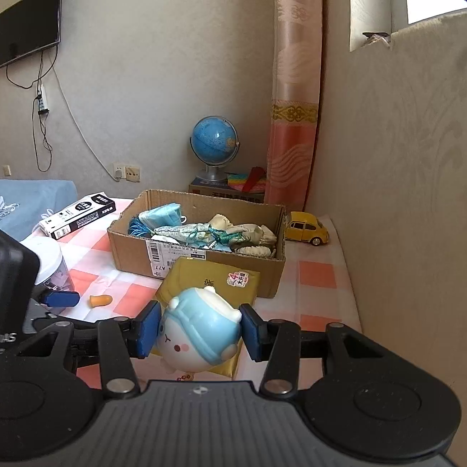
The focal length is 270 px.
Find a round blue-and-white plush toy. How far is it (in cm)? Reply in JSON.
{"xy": [199, 332], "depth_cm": 11.7}
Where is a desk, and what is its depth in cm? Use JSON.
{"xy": [315, 273], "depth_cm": 36.8}
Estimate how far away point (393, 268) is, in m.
0.237
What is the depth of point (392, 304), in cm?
22.4
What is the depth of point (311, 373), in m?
0.235
